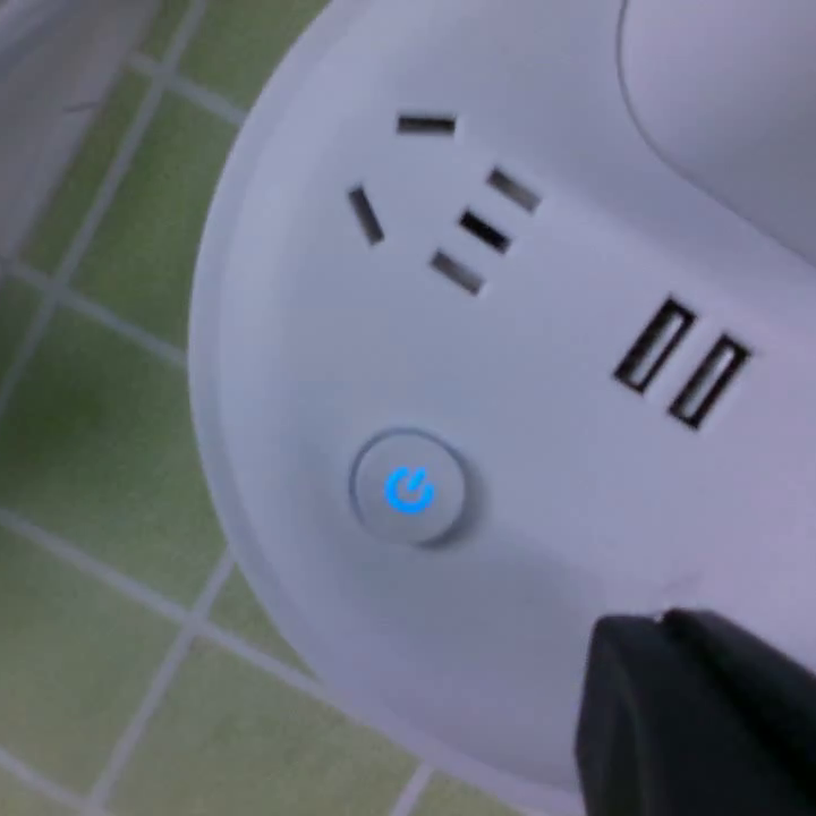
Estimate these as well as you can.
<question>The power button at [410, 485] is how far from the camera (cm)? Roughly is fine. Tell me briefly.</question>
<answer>The camera sees the power button at [410, 485] at a depth of 15 cm.</answer>
